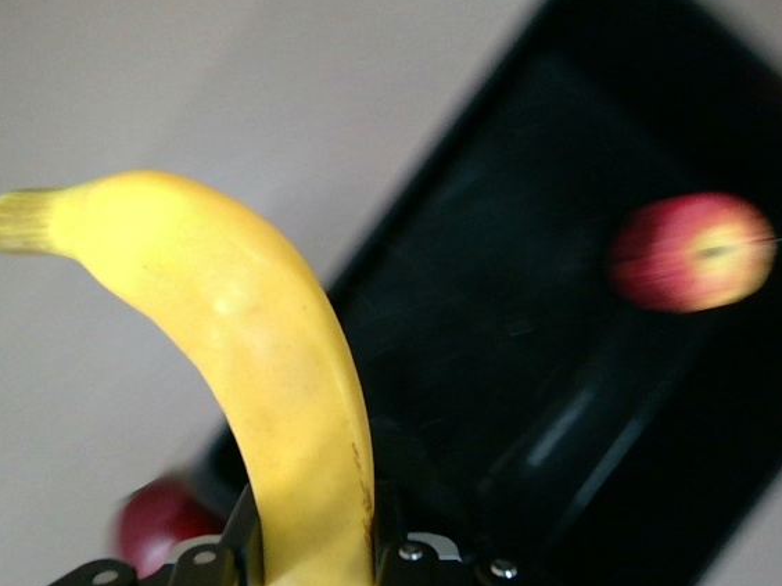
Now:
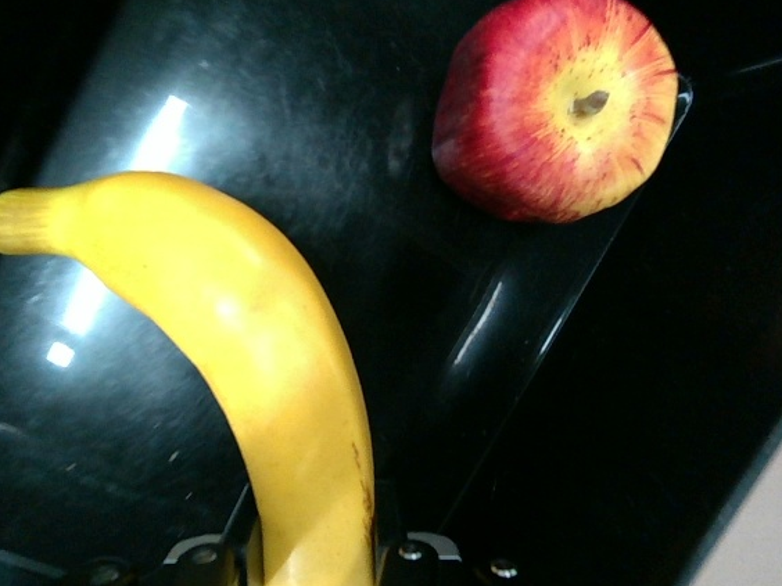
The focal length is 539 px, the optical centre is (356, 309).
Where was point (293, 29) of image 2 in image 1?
[533, 188]
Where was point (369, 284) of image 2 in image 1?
[554, 335]
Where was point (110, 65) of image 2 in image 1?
[434, 197]
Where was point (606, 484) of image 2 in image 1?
[703, 463]
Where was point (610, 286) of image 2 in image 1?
[705, 355]
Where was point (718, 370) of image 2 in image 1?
[774, 401]
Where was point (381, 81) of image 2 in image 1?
[577, 220]
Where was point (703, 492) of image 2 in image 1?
[763, 461]
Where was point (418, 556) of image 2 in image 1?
on the gripper
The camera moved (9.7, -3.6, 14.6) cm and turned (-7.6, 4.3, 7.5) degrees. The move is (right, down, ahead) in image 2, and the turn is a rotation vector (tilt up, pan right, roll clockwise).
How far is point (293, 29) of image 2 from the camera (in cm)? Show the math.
Same point in image 1: (533, 188)
Lens distortion: small
With the camera's turn undone = (533, 188) rotated by (7.6, -4.3, -7.5) degrees = (473, 93)
Disparity in x = 473 - 293 = 180 px
Pixels from centre = 473 - 356 = 117 px
Depth = (focal length · move right - pixels from centre · move ahead) / disparity = (539 · 9.7 - 117 · 14.6) / 180 = (5228.3 - 1708.2) / 180 = 3520.1 / 180 = 19.6 cm
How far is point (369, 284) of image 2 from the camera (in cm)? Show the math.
Same point in image 1: (554, 335)
Lens distortion: small
With the camera's turn undone = (554, 335) rotated by (7.6, -4.3, -7.5) degrees = (507, 241)
Disparity in x = 507 - 369 = 138 px
Pixels from centre = 507 - 356 = 151 px
Depth = (focal length · move right - pixels from centre · move ahead) / disparity = (539 · 9.7 - 151 · 14.6) / 138 = (5228.3 - 2204.6) / 138 = 3023.7 / 138 = 21.9 cm
